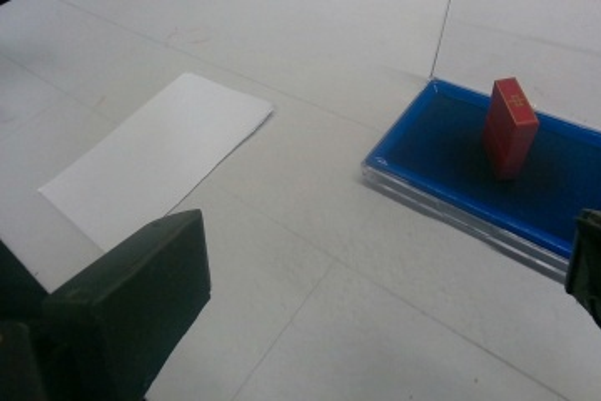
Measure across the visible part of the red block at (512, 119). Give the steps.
Real size ~ 4.7 cm
Opposite edges: (499, 177), (520, 86)
Size in the image = sqrt((520 - 499)**2 + (177 - 86)**2) = 93 px
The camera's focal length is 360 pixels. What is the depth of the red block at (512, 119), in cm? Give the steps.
Depth = focal length * real size / size in the image = 360 * 4.7 / 93 = 18.2 cm
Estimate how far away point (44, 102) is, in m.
0.320
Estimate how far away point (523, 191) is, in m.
0.192
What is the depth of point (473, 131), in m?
0.220
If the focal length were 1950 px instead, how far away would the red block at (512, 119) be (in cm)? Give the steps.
Depth = focal length * real size / size in the image = 1950 * 4.7 / 93 = 98.5 cm
